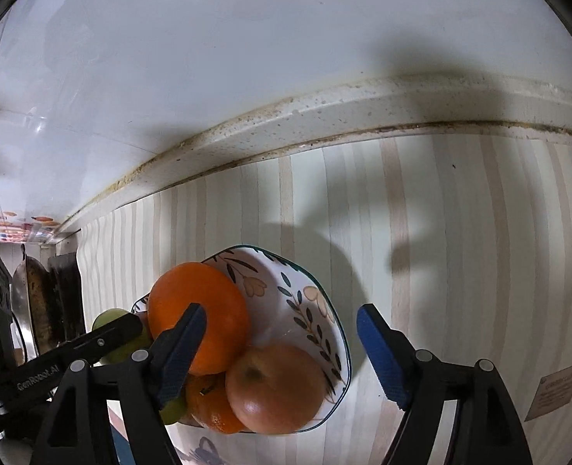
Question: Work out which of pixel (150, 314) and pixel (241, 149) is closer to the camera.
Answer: Pixel (150, 314)

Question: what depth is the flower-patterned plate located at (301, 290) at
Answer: 14.2cm

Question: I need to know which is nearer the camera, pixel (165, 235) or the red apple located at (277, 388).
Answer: The red apple located at (277, 388)

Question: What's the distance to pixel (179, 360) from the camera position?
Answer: 7.3cm

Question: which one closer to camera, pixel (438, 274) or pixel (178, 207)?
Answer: Pixel (438, 274)

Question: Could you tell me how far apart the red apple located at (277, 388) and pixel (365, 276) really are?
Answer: 8.8cm

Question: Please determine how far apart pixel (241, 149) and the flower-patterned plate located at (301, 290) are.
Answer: 11.5cm

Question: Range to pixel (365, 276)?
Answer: 14.8cm

